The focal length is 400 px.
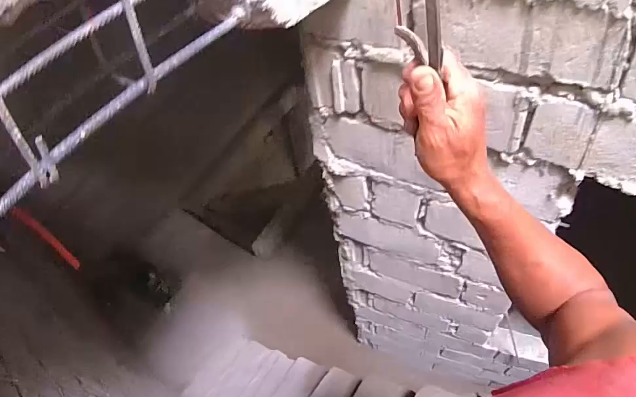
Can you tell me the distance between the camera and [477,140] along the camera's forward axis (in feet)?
1.053

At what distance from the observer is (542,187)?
90.6 centimetres

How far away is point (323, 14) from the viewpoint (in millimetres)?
855

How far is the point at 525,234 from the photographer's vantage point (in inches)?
13.89

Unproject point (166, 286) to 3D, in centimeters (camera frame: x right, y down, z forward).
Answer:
(-119.9, 73.9, 300.6)

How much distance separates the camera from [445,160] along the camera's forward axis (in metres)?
0.320

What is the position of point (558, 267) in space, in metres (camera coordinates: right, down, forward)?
(0.240, 0.081, 0.353)

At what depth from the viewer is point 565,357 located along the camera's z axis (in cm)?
26.5

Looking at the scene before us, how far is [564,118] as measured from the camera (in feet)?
2.379

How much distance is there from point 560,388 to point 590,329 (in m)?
0.091

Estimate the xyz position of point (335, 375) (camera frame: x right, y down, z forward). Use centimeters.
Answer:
(6.7, 86.9, 181.3)

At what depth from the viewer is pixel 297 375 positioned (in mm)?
1948

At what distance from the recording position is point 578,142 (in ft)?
2.434
